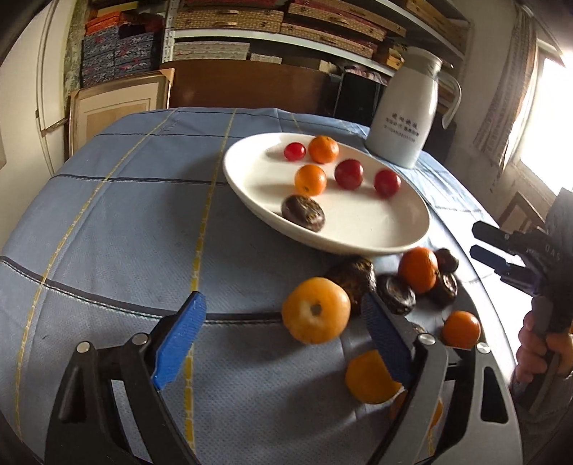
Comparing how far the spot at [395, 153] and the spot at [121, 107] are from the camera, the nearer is the spot at [395, 153].
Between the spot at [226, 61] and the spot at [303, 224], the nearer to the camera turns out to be the spot at [303, 224].
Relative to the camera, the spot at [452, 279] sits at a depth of 7 inches.
